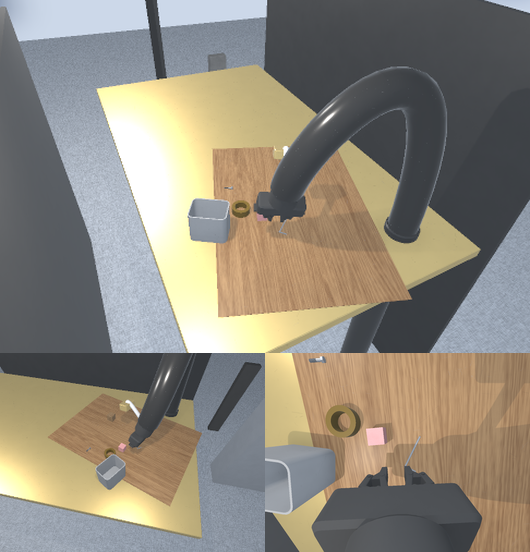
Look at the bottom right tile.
quick q: the hex key at column 412, row 452 farther from cam than the bin at column 302, row 474?
Options: Yes | No
Yes
quick q: the block at column 377, row 436 farther from cam than the spot at pixel column 331, row 476?
Options: Yes | No
No
Say whether the bolt at column 318, row 360 is located less than 80 mm from the camera that shot this.
Options: Yes | No
No
Checking: how far is the spot at pixel column 276, row 473 from my camera right now?
Options: 91 mm | 430 mm | 197 mm
197 mm
